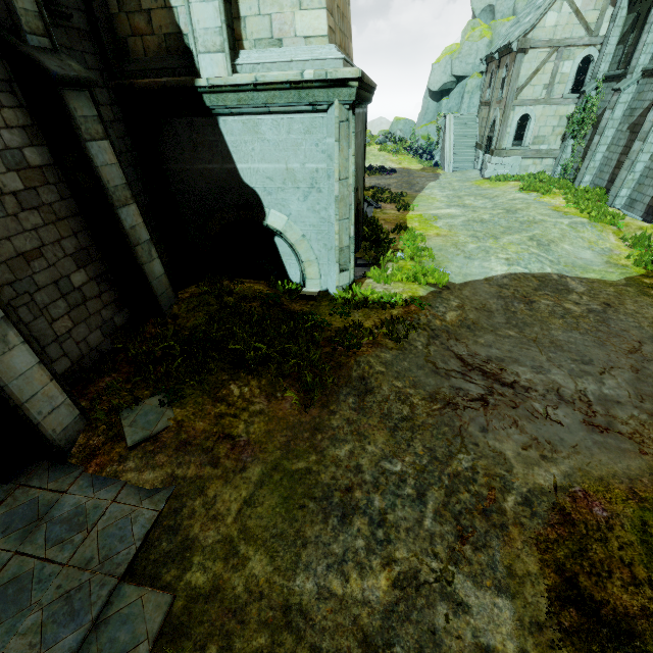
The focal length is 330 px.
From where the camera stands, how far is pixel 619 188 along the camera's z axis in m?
15.4

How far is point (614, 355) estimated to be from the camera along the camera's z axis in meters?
7.12

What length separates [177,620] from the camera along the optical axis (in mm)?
3738

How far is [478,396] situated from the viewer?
6.25 metres

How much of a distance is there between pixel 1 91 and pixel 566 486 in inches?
411

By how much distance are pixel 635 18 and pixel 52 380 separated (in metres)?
28.4

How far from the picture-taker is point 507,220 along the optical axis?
13977 millimetres

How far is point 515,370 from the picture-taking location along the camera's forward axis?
268 inches

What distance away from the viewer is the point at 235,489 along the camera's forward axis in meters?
4.92

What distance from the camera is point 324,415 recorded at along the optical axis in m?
5.86

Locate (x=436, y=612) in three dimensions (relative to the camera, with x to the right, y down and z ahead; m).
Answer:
(1.22, 3.17, 3.62)

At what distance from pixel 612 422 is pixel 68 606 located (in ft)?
27.1

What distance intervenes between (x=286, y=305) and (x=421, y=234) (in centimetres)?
674

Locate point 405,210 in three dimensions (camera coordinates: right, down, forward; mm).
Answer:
(4166, -6102, 17203)

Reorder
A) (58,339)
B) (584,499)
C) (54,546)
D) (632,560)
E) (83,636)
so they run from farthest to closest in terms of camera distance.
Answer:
1. (58,339)
2. (584,499)
3. (54,546)
4. (632,560)
5. (83,636)

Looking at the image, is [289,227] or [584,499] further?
[289,227]

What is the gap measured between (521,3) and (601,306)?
35799 millimetres

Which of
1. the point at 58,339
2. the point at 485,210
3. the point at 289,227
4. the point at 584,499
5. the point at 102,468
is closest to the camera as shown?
the point at 584,499

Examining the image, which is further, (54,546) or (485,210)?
(485,210)

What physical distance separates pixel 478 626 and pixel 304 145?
841 centimetres

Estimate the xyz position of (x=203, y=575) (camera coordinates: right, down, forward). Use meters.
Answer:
(-1.54, 3.12, 4.08)

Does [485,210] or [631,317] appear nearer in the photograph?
[631,317]

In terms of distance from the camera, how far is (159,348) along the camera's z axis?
271 inches
